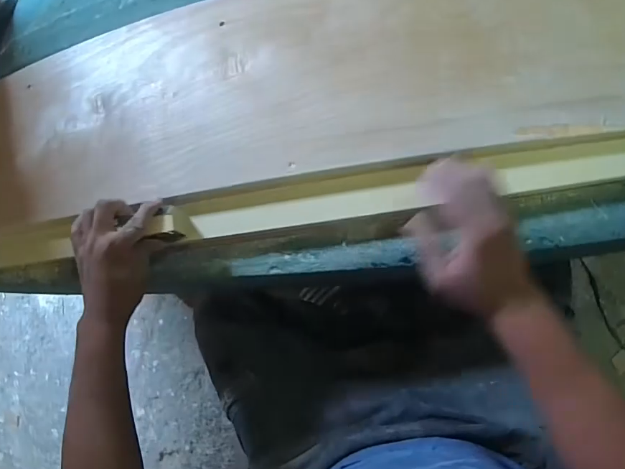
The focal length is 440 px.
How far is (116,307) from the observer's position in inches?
17.38

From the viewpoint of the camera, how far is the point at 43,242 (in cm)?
55.6

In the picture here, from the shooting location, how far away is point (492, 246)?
376 millimetres

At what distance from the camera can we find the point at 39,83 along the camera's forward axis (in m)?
0.596

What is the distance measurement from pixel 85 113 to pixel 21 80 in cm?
20.3

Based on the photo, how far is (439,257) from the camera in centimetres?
39.3

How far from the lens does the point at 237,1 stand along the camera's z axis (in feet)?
1.804

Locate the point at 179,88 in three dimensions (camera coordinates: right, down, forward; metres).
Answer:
(-0.180, -0.192, 0.547)

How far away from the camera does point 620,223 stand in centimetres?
44.8

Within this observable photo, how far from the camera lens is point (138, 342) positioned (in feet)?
4.036

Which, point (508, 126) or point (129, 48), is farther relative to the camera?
point (129, 48)

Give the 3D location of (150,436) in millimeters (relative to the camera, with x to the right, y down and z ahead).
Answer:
(-491, 608, 1162)

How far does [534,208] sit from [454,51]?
21.4 centimetres

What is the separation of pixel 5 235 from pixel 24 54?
424 millimetres

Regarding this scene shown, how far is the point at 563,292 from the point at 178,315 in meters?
1.021

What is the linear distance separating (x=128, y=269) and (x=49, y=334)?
3.882ft

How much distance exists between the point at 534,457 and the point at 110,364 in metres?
0.503

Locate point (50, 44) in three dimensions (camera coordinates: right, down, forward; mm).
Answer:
(-527, -363, 700)

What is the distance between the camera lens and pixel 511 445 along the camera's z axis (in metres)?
0.439
